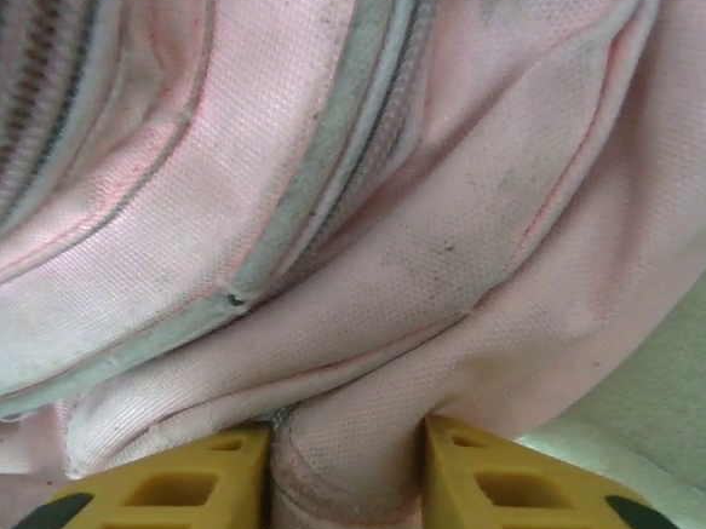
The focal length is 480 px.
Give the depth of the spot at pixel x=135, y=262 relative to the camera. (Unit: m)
The camera is 0.071 m from the spot at pixel x=135, y=262.
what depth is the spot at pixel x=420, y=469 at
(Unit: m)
Close to 0.086 m.
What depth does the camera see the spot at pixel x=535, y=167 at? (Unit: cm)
It's roughly 6.7 cm from the lens.
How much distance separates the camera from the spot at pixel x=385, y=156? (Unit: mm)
About 69 mm from the camera.
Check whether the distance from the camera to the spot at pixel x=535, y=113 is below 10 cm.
yes
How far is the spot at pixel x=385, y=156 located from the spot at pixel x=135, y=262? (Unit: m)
About 0.040 m, straight-line.
